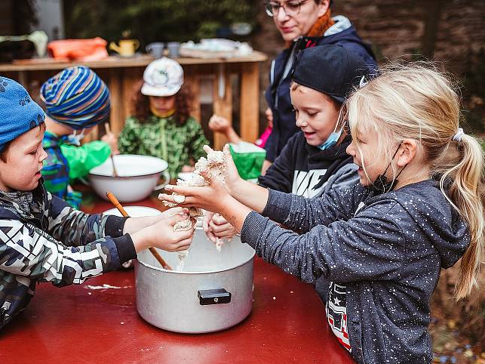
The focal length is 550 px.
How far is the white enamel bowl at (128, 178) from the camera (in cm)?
264.6
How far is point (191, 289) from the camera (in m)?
1.531
